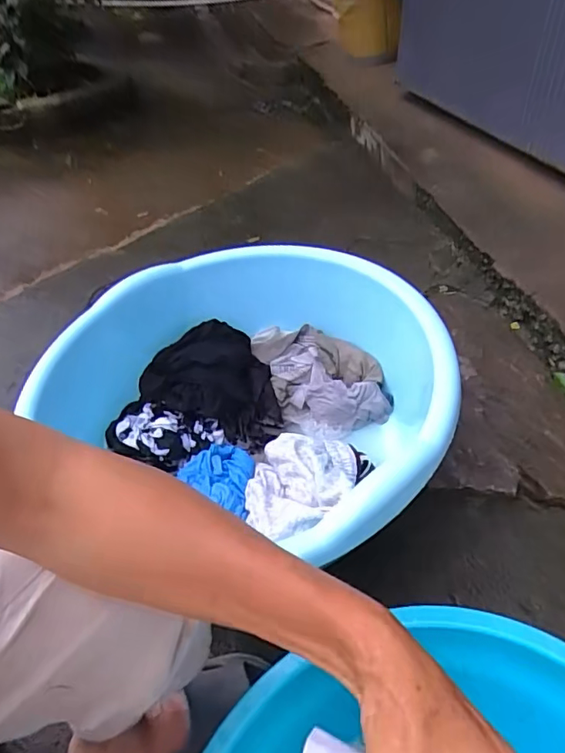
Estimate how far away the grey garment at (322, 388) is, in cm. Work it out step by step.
Endpoints: (251, 338), (391, 413)
Physical size ≈ 27.0 cm
Size in pixels = sqrt((391 - 251)^2 + (413 - 338)^2) = 159 px
Focal length ≈ 520 px
Depth = focal length * physical size / size in pixels = 520 * 27.0 / 159 = 88.3 cm
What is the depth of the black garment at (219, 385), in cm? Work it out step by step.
Endpoints: (147, 366), (282, 429)
Physical size ≈ 24.8 cm
Size in pixels = sqrt((282 - 147)^2 + (429 - 366)^2) = 149 px
Depth = focal length * physical size / size in pixels = 520 * 24.8 / 149 = 86.6 cm
